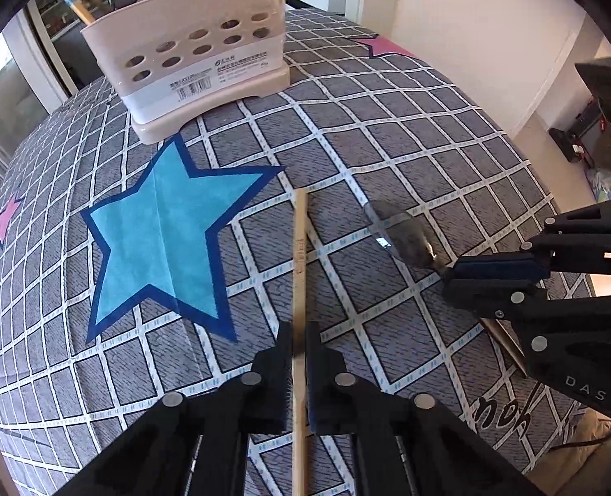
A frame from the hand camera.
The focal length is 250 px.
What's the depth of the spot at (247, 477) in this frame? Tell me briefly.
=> Estimated at 9cm.
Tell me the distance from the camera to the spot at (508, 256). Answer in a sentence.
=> It's roughly 10cm from the lens.
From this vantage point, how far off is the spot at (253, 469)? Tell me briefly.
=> 9cm or so.
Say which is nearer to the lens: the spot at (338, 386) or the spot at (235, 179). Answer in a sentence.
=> The spot at (338, 386) is closest.
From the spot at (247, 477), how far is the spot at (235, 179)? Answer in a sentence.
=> It's about 18cm.
